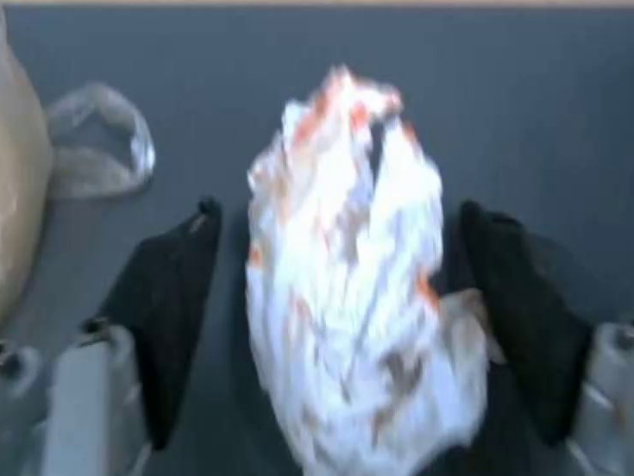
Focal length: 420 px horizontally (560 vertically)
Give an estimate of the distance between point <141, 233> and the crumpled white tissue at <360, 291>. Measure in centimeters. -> About 7.2 centimeters apart.
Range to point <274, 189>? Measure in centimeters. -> Its depth is about 9.5 centimeters.
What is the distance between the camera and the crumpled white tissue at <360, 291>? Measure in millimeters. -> Roughly 85 millimeters.
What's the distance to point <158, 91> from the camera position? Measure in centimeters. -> The camera is 15.0 centimeters from point <158, 91>.
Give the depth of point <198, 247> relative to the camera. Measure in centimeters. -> Roughly 10.6 centimeters from the viewpoint.
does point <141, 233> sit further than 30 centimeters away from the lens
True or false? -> false
